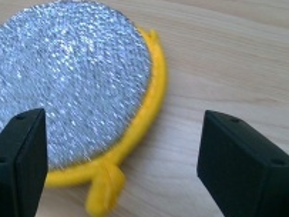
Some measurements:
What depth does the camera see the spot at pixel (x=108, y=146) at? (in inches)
Somewhere near 5.7 in.

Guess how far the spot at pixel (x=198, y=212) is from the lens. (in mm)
That's 160 mm.

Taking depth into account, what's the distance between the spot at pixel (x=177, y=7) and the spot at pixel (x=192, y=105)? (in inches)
Around 3.0 in.

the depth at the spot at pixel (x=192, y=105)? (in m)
The depth is 0.188 m.

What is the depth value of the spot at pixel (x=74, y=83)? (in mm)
156 mm or so.

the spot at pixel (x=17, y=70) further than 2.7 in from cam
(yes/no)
Yes

